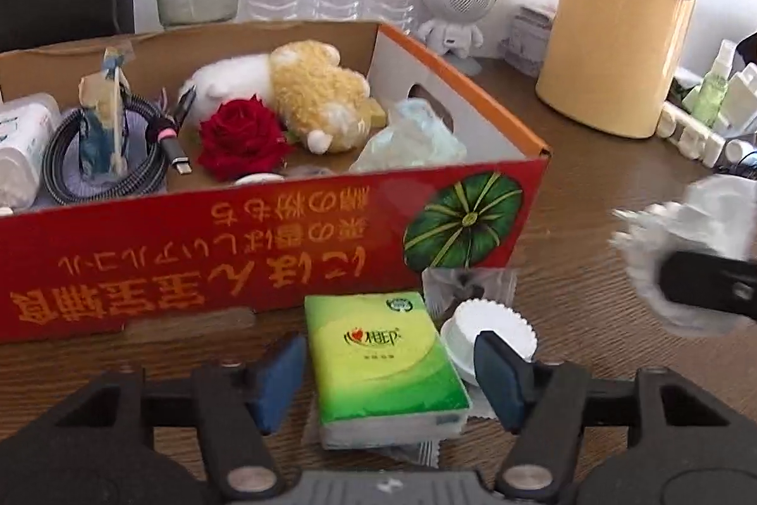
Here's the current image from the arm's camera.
<question>Putting the green tissue pack at 384,364 into the spot the white lid at 503,319 currently occupies means moving it which way in the image, right or left?</question>
<answer>right</answer>
<question>So that the arms' paths don't cross, which object should the right-hand arm in the image handle, the white lid at 503,319 or the green tissue pack at 384,364?</question>
<answer>the white lid</answer>
